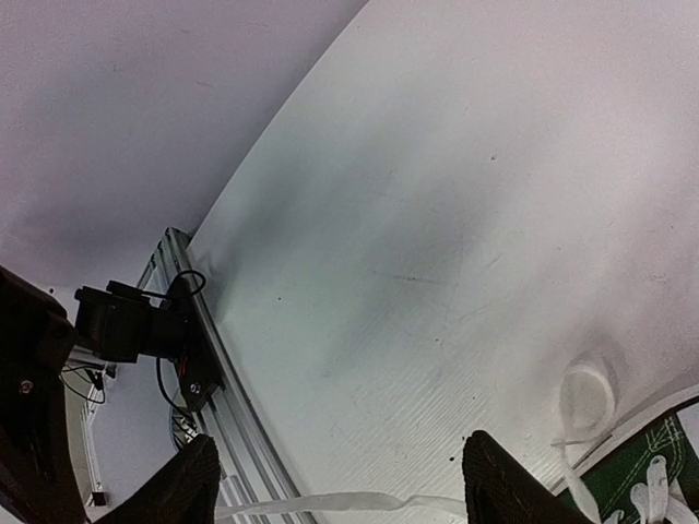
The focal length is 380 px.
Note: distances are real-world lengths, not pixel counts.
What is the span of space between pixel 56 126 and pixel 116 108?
0.089m

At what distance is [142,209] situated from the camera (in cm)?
52.3

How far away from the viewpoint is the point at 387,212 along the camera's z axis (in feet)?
1.096

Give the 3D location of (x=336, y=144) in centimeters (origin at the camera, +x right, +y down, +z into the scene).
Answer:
(-0.5, -13.2, 40.7)

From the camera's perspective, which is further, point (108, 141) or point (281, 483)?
point (108, 141)

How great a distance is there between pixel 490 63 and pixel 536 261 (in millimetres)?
202

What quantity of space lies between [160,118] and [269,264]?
268mm

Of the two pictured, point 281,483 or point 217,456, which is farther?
point 281,483

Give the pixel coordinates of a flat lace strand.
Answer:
(329,503)

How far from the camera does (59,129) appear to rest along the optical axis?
385mm

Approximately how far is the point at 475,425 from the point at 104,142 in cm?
54.2

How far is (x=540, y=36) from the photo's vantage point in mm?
278

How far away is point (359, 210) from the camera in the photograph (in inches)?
14.02

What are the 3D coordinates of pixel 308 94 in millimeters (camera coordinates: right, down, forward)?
(-45, -231, 480)

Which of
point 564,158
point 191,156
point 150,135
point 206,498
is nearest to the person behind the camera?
point 206,498

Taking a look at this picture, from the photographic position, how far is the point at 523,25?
11.52 inches

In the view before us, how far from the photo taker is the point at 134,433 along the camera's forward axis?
0.501 m

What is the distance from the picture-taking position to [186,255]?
55.1 centimetres
